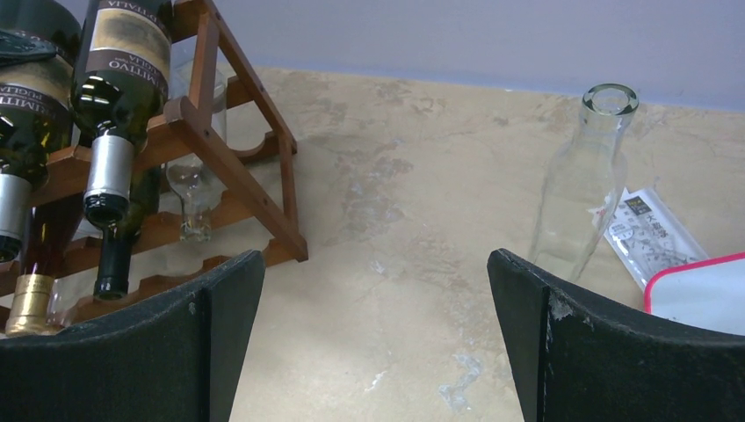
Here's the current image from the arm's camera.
### If the gripper's lateral error is its position minus the dark labelled bottle at (122, 232)'s, with rightward positive in the camera view, is that error positive or negative?
Positive

### In the camera image, does the dark labelled bottle at (122, 232) fail to be on the gripper's left?
No

